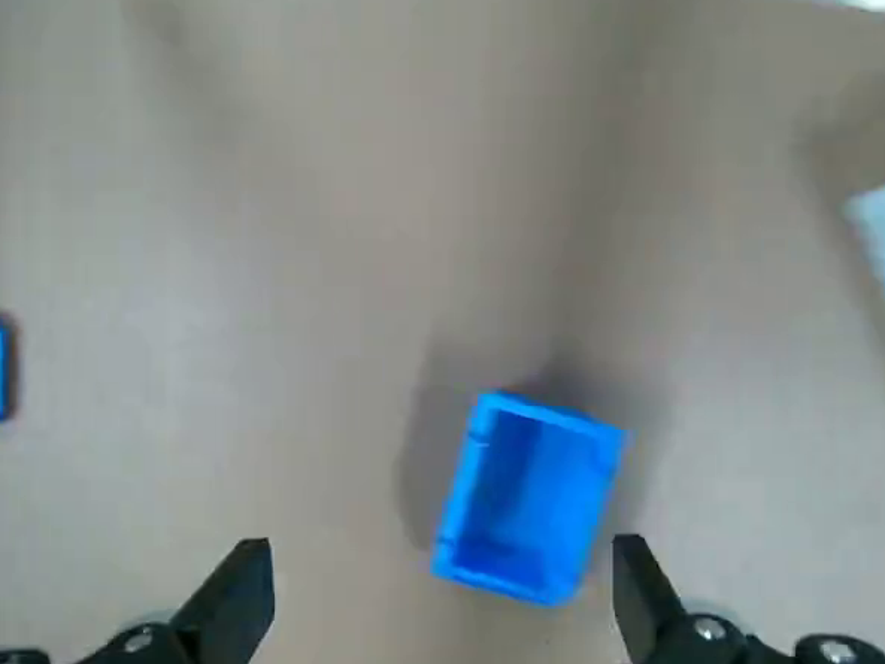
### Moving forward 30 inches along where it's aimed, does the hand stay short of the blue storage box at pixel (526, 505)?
no

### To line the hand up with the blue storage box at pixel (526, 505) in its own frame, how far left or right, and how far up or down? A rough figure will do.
2 inches to the right, then 6 inches down

